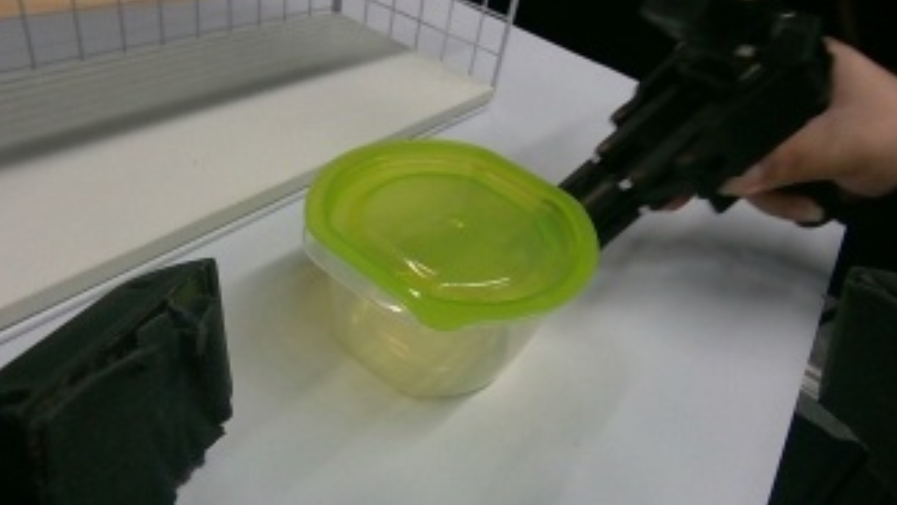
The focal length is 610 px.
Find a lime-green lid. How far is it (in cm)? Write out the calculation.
Pixel: (449, 228)
Opposite edges: (327, 163), (569, 299)
Size in pixels = sqrt((569 - 327)**2 + (299 - 163)**2) = 278 px
Physical size ~ 10.3 cm
Distance from the camera = focal length * physical size / size in pixels = 610 * 10.3 / 278 = 22.6 cm
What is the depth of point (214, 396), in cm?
8.0
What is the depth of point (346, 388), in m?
0.23
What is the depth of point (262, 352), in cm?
23.3
